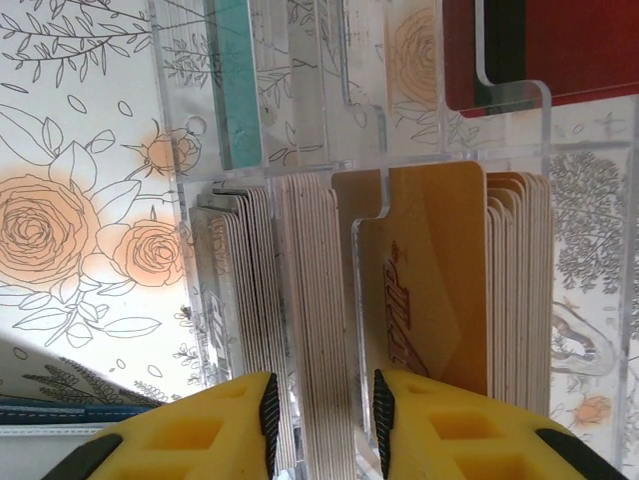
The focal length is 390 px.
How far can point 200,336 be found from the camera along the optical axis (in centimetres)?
16.0

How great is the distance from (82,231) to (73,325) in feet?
0.119

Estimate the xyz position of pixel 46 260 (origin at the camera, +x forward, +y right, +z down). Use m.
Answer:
(0.142, -0.101, 0.008)

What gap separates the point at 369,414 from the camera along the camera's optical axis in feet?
0.339

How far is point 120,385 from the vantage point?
155 millimetres

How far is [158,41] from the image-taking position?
0.460ft

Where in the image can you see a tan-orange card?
(439, 271)

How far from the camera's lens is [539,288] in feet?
0.273

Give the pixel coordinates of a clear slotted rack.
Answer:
[399, 140]

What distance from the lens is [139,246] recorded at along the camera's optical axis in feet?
0.489

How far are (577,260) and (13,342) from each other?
259mm

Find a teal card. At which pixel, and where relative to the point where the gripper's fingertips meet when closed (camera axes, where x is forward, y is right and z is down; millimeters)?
[238,81], offset (56, -34, -96)

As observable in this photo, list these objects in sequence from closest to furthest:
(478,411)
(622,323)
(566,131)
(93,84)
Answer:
1. (478,411)
2. (93,84)
3. (566,131)
4. (622,323)

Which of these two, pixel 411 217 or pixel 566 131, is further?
pixel 566 131

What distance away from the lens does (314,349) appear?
0.291 feet

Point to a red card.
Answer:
[559, 51]

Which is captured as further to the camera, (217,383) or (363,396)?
(217,383)

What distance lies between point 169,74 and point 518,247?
0.132m

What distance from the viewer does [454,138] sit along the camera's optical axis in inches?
6.92

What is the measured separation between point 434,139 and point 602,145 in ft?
0.317

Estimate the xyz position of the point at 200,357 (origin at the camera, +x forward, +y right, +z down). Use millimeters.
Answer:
(161, -51, 49)
